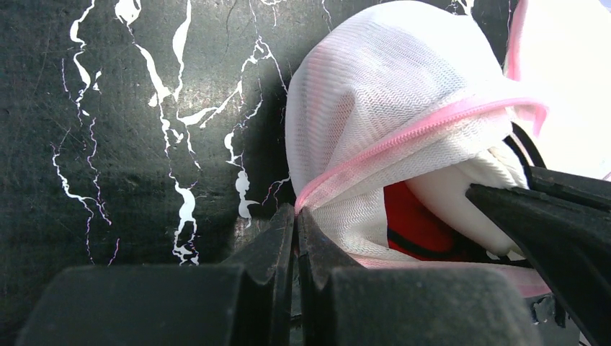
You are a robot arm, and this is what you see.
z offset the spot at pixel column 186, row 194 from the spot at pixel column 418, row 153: 63 millimeters.
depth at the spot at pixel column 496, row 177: 122 millimeters.
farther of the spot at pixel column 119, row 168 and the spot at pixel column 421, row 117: The spot at pixel column 119, row 168.
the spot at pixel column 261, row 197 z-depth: 194 millimeters.
